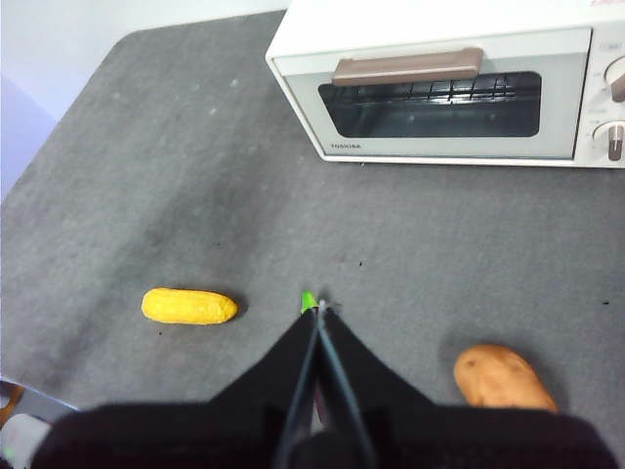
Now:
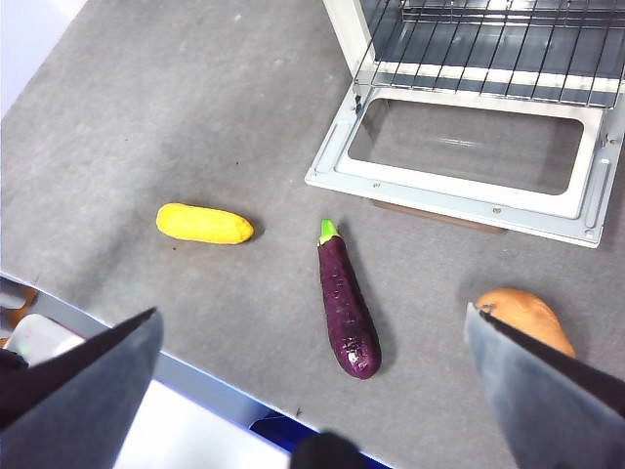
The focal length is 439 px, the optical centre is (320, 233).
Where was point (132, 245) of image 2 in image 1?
[118, 334]
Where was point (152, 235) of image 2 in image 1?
[138, 322]
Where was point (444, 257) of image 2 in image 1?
[422, 318]
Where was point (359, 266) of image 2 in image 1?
hidden
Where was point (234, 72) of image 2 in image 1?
[212, 160]
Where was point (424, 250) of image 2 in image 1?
[402, 313]
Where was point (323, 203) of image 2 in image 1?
[303, 275]
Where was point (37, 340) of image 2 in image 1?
[22, 441]
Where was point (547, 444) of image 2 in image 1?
on the gripper
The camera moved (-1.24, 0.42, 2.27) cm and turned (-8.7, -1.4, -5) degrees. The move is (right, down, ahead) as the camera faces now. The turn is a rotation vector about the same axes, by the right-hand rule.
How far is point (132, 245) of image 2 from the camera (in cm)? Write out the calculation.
In image 1: (118, 334)
Lens distortion: small
Without the rotation = (118, 334) rotated by (8.7, 1.4, 5) degrees = (130, 248)
Disparity in y = 248 − 245 = 3 px, too small to triangulate
Estimated depth ≈ 59.5 cm
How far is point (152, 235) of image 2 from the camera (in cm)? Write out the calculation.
In image 1: (138, 322)
Lens distortion: small
Without the rotation = (138, 322) rotated by (8.7, 1.4, 5) degrees = (149, 239)
Disparity in y = 239 − 235 = 4 px, too small to triangulate
Estimated depth ≈ 59.0 cm
